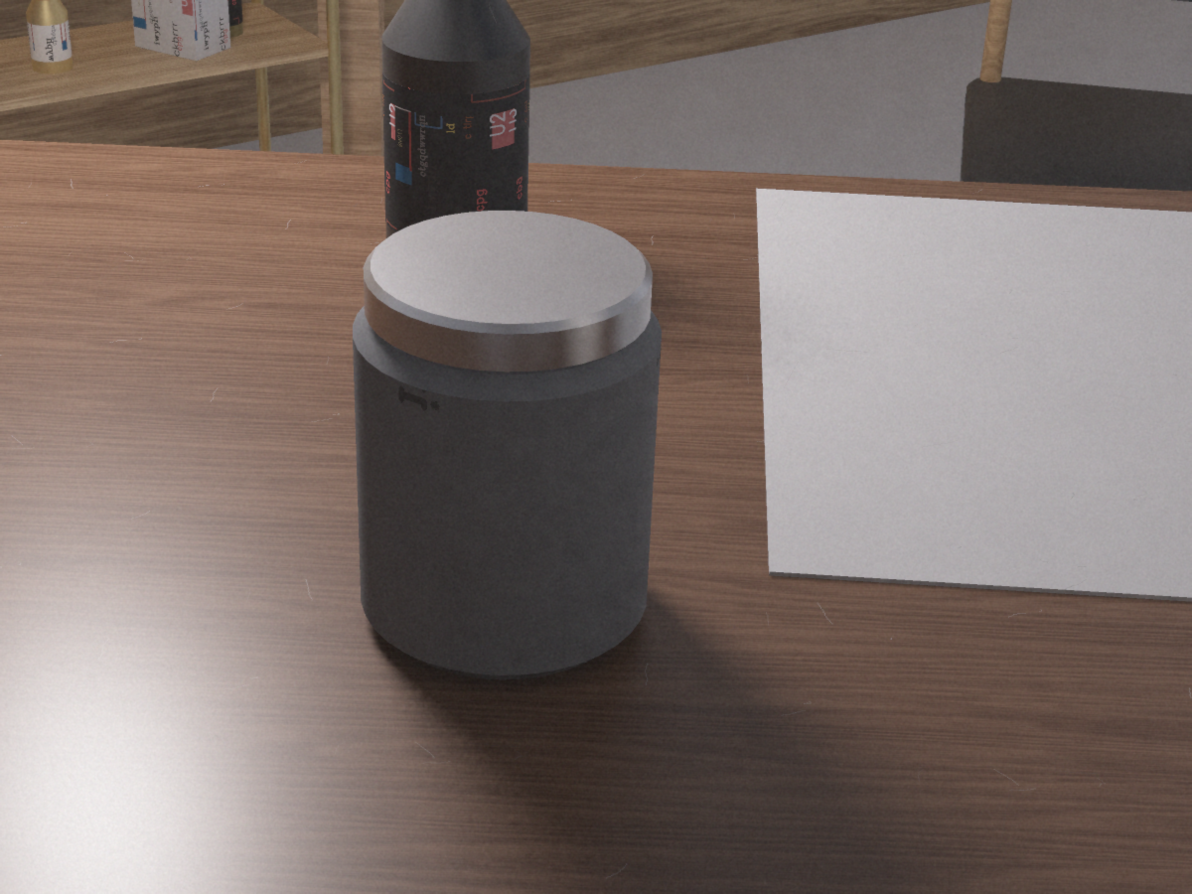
(1) Judging from the image, how far is the point at x=438, y=524 from the point at x=440, y=144 in centimetres? Roughly is fine. Answer in JSON.
Solution: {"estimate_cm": 28}
(2) Judging from the image, how far is the jar at x=505, y=441 from the point at x=277, y=696 in centimetres? Roughly is fine. Answer in JSON.
Solution: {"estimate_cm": 10}
(3) Judging from the image, how far is the point at x=488, y=102 from the point at x=420, y=12 in centimetres? Roughly is fine. Answer in JSON.
Solution: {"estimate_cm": 4}
(4) Judging from the image, how far is the point at x=776, y=144 from the point at x=398, y=1 in centimetres? Roughly is fine. Answer in JSON.
Solution: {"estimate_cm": 76}
(5) How far into the scene is the jar at x=505, y=441, counting from the camera in centimetres? Roughly is fine. Answer in JSON.
Solution: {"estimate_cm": 51}
(6) Which is the more faraway one, the point at x=398, y=1 or the point at x=438, y=524? Answer in JSON.
Solution: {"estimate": "point at x=398, y=1"}
(7) How much distance separates the camera from the point at x=776, y=144 in centimetres? Roughly is fine. Answer in JSON.
Solution: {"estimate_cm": 363}
(8) Compute the depth of the point at x=277, y=696 in camera coordinates. (Unit: centimetres) Roughly is fine. Answer in JSON.
Solution: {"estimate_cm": 55}
